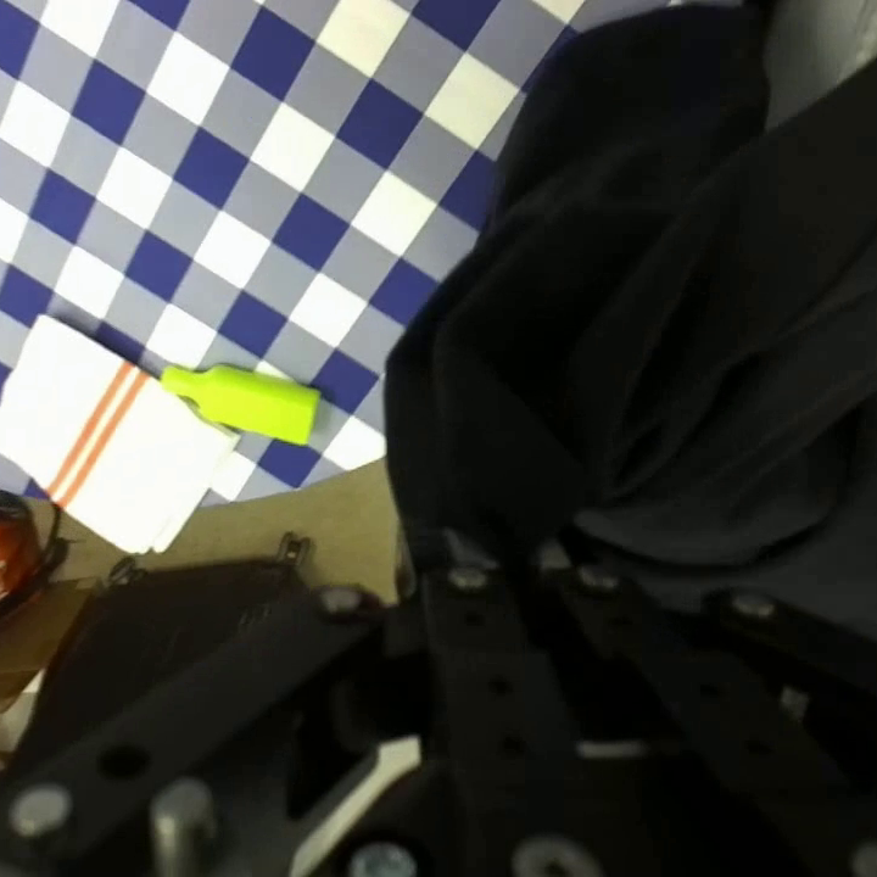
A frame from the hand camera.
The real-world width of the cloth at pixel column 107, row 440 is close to 182 millimetres.
